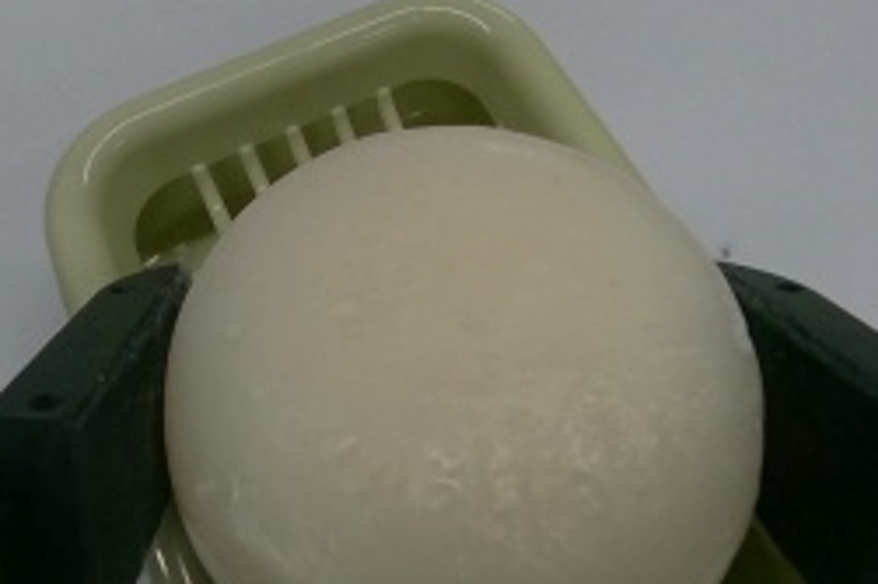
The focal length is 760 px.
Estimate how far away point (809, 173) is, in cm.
14.8
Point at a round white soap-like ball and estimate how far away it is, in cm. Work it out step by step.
Pixel: (463, 379)
Endpoints: (169, 407), (760, 407)
Size in pixels = 760 - 169 = 591 px
Actual size ≈ 5.9 cm
Depth = focal length × actual size / size in pixels = 760 × 5.9 / 591 = 7.6 cm
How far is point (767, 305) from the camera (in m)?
0.085
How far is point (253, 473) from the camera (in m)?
0.071
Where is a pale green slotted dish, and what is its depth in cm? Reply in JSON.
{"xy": [432, 61], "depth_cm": 13.1}
